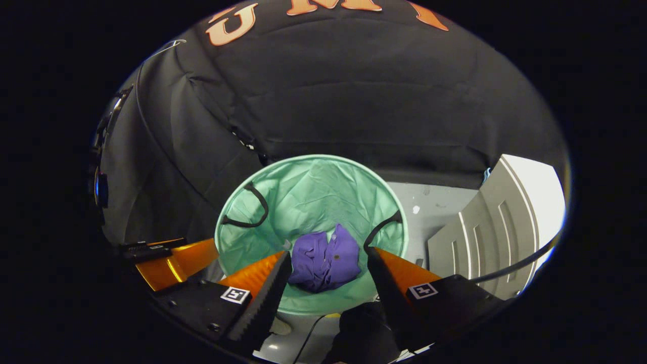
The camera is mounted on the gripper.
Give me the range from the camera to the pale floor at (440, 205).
Approximately 84.9 centimetres.
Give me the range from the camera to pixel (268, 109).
Approximately 71.6 centimetres.
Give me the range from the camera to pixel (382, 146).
Approximately 82.4 centimetres.
